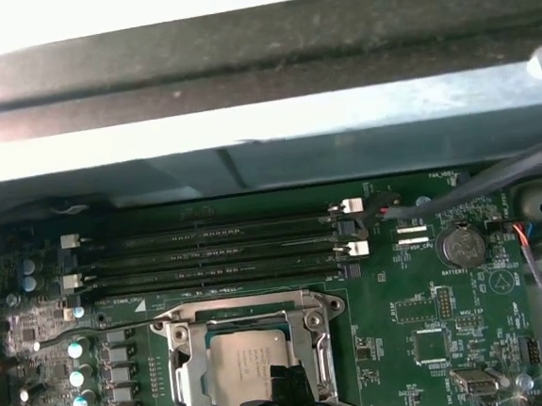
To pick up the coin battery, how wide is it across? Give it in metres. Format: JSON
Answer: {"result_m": 0.023}
